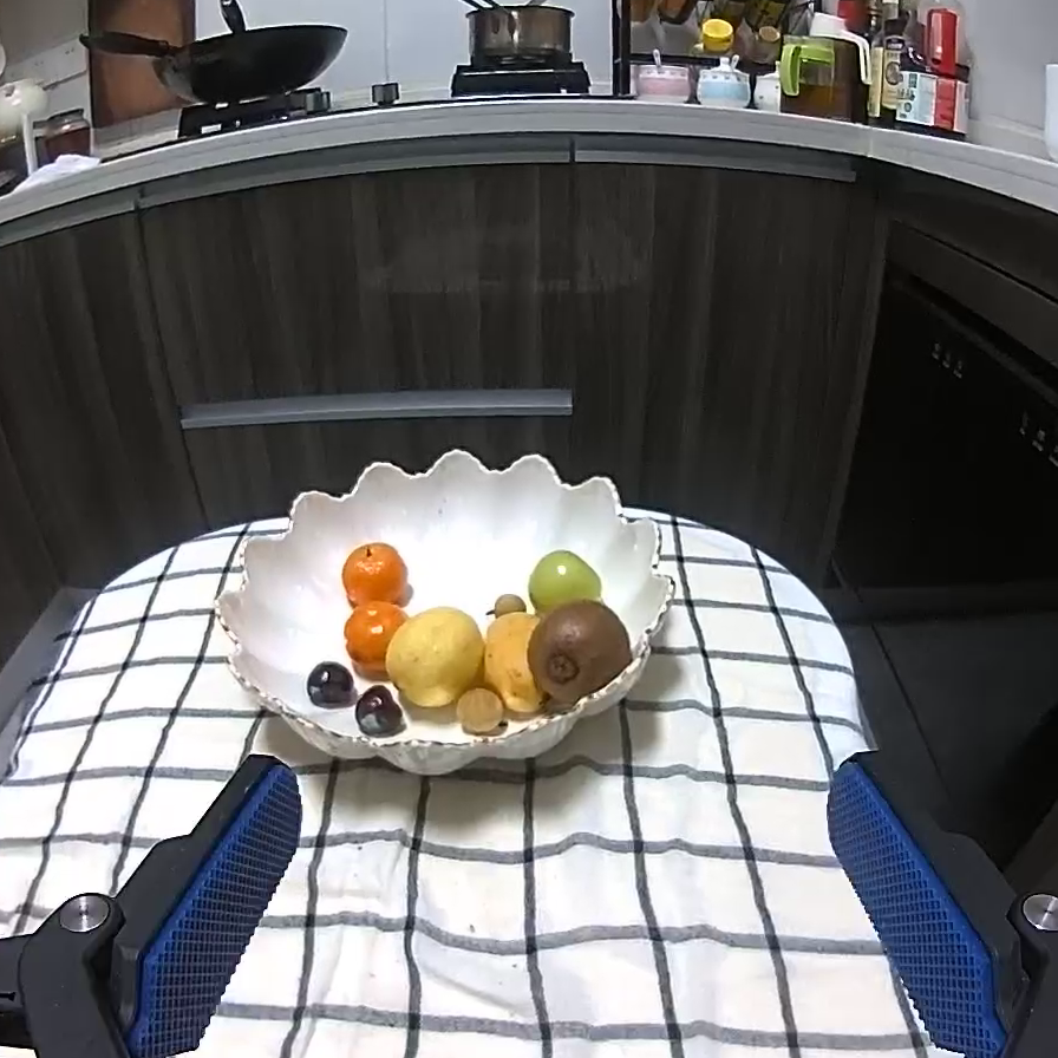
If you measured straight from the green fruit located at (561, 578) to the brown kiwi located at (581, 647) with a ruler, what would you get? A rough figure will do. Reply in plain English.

The distance is about 4 in.

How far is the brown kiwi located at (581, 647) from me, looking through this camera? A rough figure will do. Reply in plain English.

Looks like 15 in.

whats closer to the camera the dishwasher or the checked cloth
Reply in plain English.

the checked cloth

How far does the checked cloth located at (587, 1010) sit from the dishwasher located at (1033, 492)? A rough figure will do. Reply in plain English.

It's about 21 in.

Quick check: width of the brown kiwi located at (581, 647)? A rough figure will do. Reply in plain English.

2 in

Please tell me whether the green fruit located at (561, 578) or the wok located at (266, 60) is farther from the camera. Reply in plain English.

Farther: the wok

